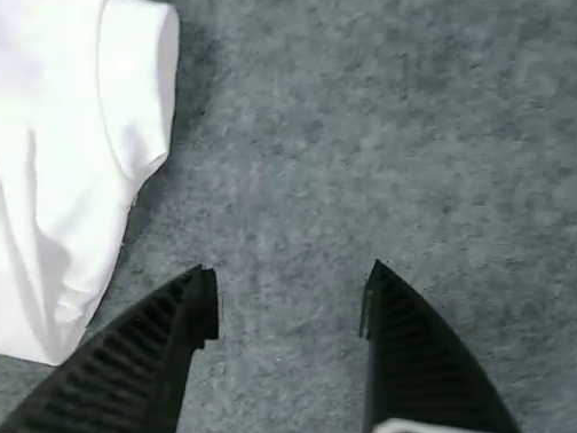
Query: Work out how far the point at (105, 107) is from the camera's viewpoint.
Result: Relative to the camera, the point at (105, 107) sits at a depth of 16.3 centimeters.
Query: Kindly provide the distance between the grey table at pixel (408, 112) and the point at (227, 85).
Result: From the grey table at pixel (408, 112) to the point at (227, 85) it is 6.5 centimeters.
